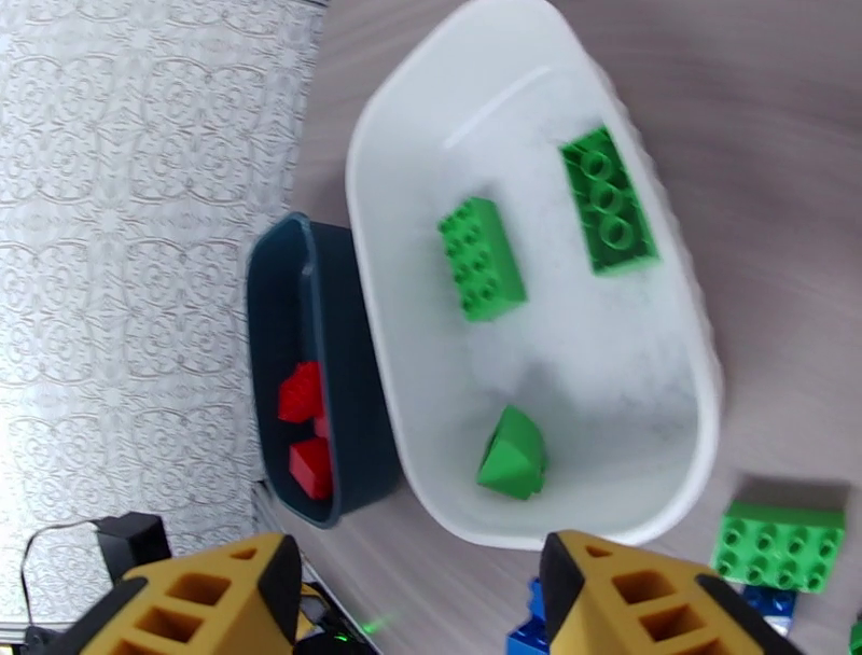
For the TCP to aim directly at the white tray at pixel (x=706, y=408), the required in-plane correction is three inches to the right and one inch up.
